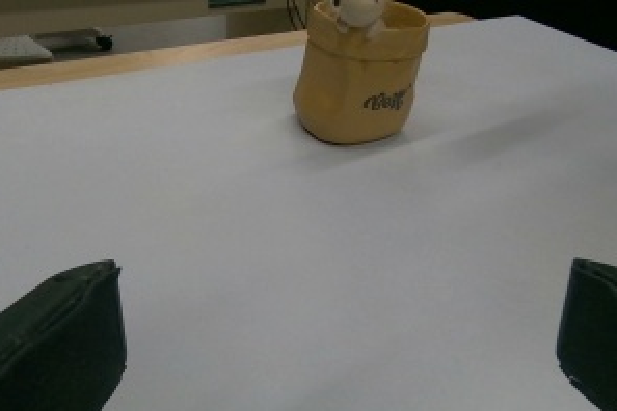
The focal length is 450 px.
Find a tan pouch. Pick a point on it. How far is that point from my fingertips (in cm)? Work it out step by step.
Where the fingertips would meet: at (331, 279), depth: about 11.4 cm
Tan pouch: at (356, 86), depth: about 28.4 cm
Ahead = object depth - fingertip depth = 28.4 - 11.4 = 17.0 cm
Right of the fingertips: about 3.0 cm
Down from the fingertips: about -11.1 cm
Total distance = sqrt(ahead^2 + right^2 + down^2) = sqrt(17.0^2 + 3.0^2 + (-11.1)^2) = 20.5 cm
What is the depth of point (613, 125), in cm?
38.0
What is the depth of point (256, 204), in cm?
25.8
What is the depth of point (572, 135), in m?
0.358
